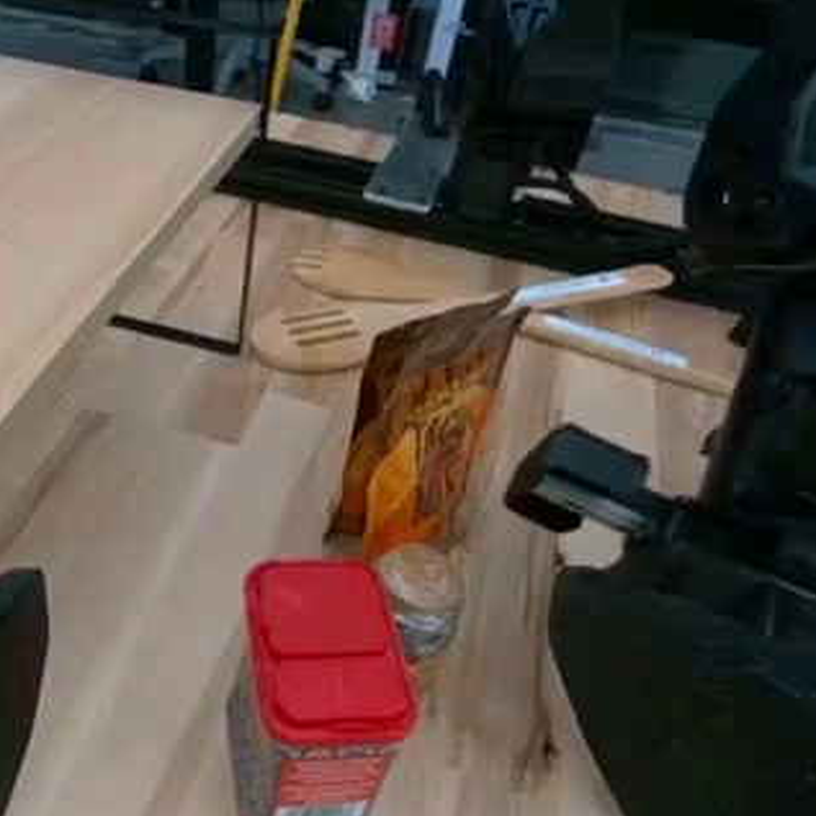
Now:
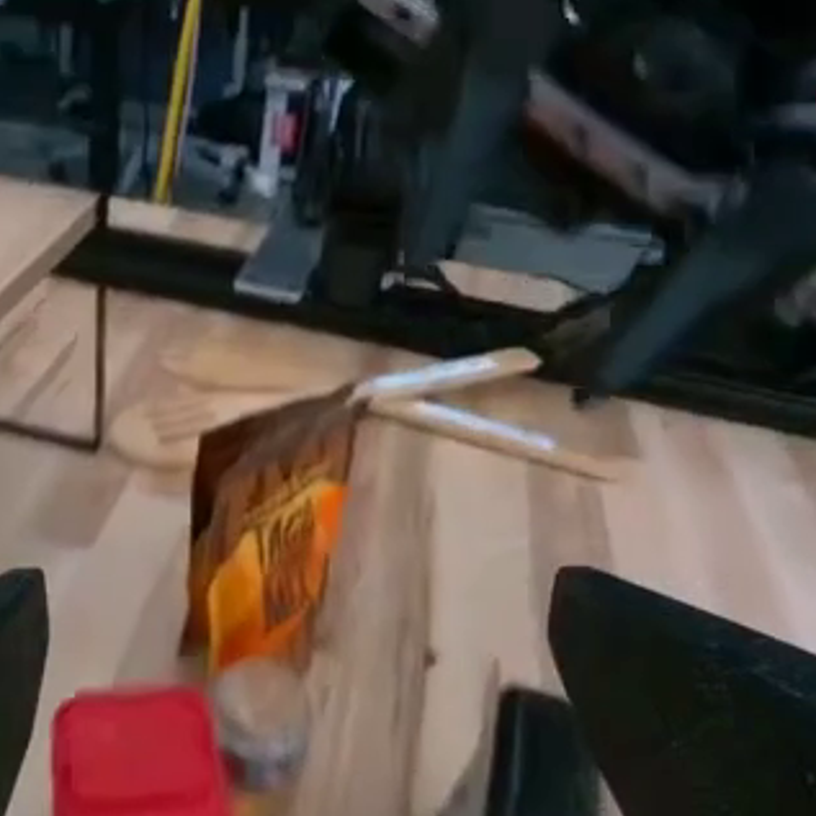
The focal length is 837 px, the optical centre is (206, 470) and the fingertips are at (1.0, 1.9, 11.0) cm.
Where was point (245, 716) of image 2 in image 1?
[406, 592]
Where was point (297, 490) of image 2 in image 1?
[456, 393]
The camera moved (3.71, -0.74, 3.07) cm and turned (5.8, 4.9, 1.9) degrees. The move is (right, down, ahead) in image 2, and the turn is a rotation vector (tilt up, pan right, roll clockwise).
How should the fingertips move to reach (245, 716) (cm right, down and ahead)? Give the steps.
In image 1: (406, 592)
Lens distortion: small
Corrected for the turn = (406, 592) rotated by (-5.8, -4.9, -1.9) degrees = (340, 672)
Disparity in x = 340 − 245 = 95 px
Pixels from centre = 340 − 206 = 134 px
Depth = (focal length × move right − pixels from centre × move ahead) / disparity = (837 × 3.71 − 134 × 3.07) / 95 = (3105.27 − 411.38) / 95 = 2693.89 / 95 = 28.4 cm
Right of the camera = (x − centre x) × depth / focal length = (245 − 206) × 28.4 / 837 = 1.3 cm
Down from the camera = (y − centre y) × depth / focal length = (716 − 470) × 28.4 / 837 = 8.3 cm
Offset = (right, down, depth) − fingertips = (1.3, 8.3, 28.4) − (1.0, 1.9, 11.0) = (0.3, 6.4, 17.4) cm
Between the fingers? no
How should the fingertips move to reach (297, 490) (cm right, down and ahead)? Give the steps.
In image 1: (456, 393)
Lens distortion: small
Corrected for the turn = (456, 393) rotated by (-5.8, -4.9, -1.9) degrees = (378, 472)
Disparity in x = 378 − 297 = 81 px
Pixels from centre = 378 − 206 = 172 px
Depth = (focal length × move right − pixels from centre × move ahead) / disparity = (837 × 3.71 − 172 × 3.07) / 81 = (3105.27 − 528.04) / 81 = 2577.23 / 81 = 31.8 cm
Right of the camera = (x − centre x) × depth / focal length = (297 − 206) × 31.8 / 837 = 3.5 cm
Down from the camera = (y − centre y) × depth / focal length = (490 − 470) × 31.8 / 837 = 0.8 cm
Offset = (right, down, depth) − fingertips = (3.5, 0.8, 31.8) − (1.0, 1.9, 11.0) = (2.5, -1.1, 20.8) cm
Between the fingers? no
